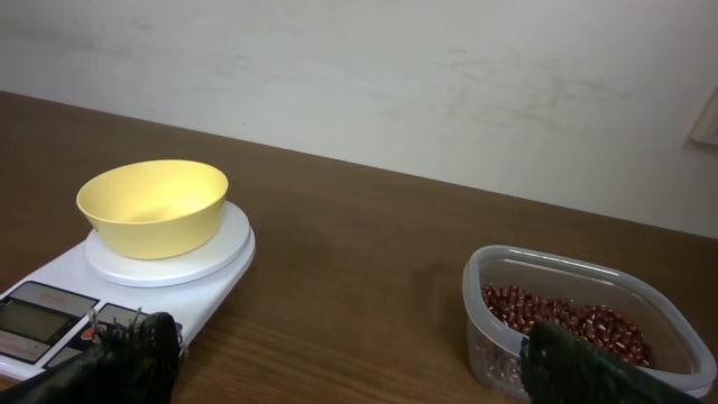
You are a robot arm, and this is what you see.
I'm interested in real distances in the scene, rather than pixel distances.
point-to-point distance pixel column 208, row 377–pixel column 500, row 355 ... 21.0 centimetres.
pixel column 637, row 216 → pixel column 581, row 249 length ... 17.3 centimetres.
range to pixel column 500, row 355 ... 25.3 centimetres.
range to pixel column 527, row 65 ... 51.5 centimetres.
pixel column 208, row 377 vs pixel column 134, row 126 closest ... Pixel column 208, row 377.
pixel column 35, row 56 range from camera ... 69.8 centimetres.
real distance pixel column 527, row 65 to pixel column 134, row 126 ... 67.9 centimetres.
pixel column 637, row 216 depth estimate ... 56.7 centimetres.
